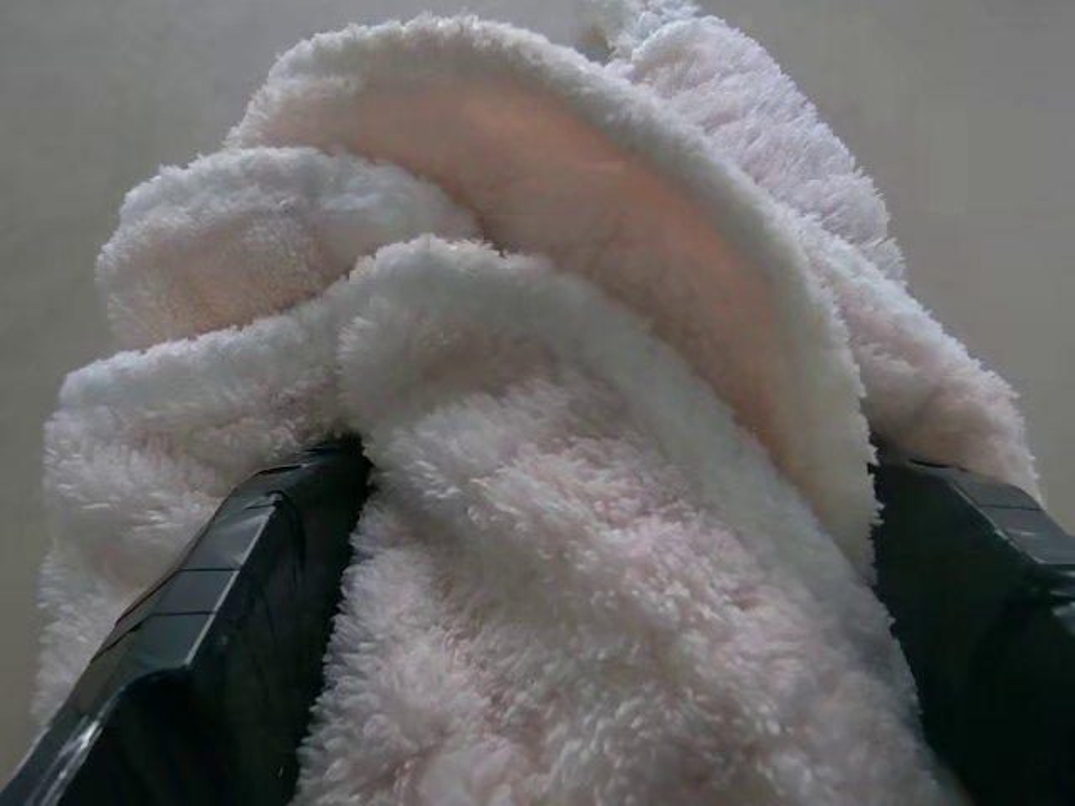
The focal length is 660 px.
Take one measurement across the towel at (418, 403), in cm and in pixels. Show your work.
Physical size ≈ 12.2 cm
Edge pixels: (57, 403), (1015, 403)
Size in the image = 1015 - 57 = 958 px
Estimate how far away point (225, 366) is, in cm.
8.6
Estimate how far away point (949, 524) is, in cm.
6.9
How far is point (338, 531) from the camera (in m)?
0.077
